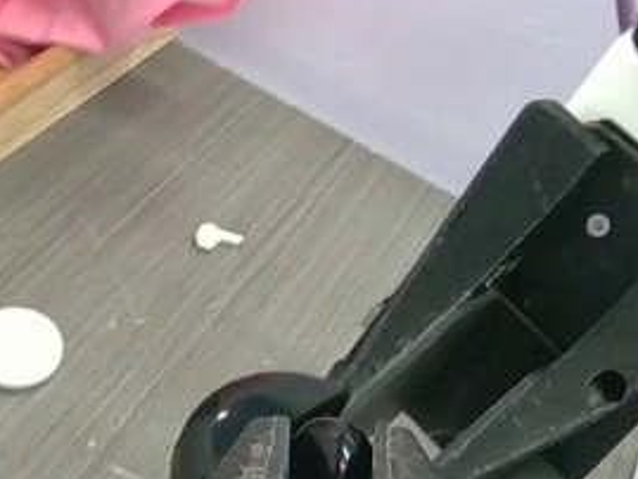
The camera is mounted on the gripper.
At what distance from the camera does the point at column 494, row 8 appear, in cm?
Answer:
71.4 cm
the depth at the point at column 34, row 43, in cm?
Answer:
66.7 cm
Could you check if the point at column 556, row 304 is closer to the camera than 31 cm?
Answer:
yes
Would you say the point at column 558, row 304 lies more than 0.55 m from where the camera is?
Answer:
no
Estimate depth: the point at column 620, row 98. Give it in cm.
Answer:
23.6 cm
